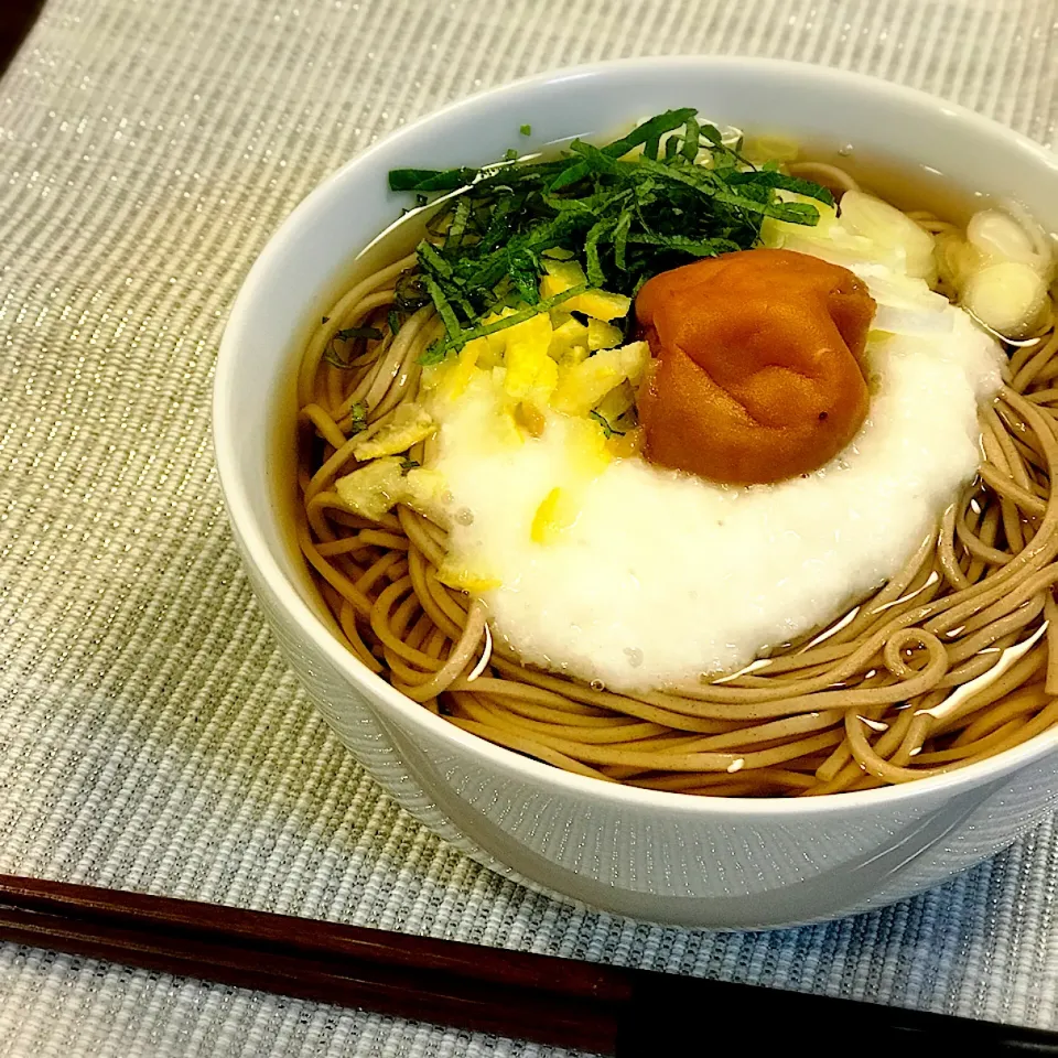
Operator: What would a ruler say the green herb garnish at pixel (587, 220) is, lengthwise? Use a full sentence.
Robot: Taking its longest dimension, the green herb garnish at pixel (587, 220) measures about 72 mm.
Operator: In this picture, how far from the camera is the green herb garnish at pixel (587, 220)? Use a full sentence.
Robot: The camera is separated from the green herb garnish at pixel (587, 220) by 292 mm.
